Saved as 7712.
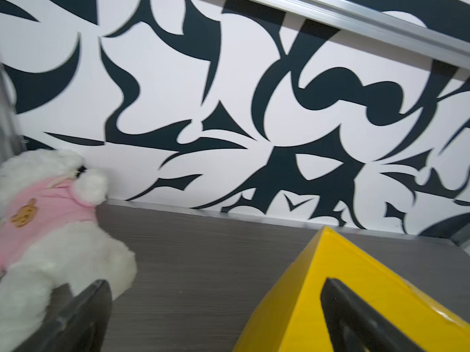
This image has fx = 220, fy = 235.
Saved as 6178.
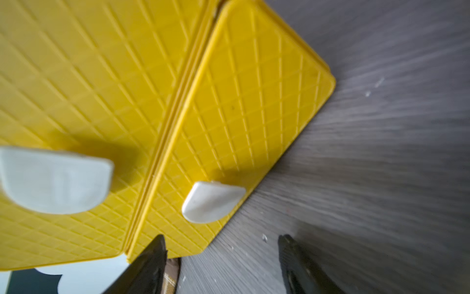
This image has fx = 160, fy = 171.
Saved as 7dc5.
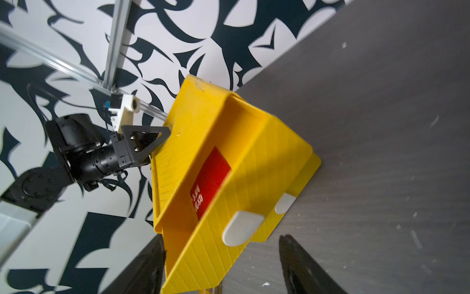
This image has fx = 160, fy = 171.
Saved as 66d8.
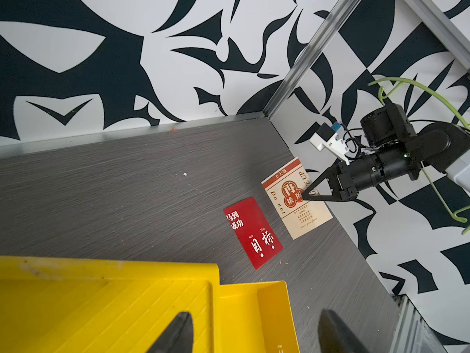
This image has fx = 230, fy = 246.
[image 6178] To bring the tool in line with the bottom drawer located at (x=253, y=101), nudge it right.
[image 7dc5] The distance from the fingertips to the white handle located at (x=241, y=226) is 6 centimeters.
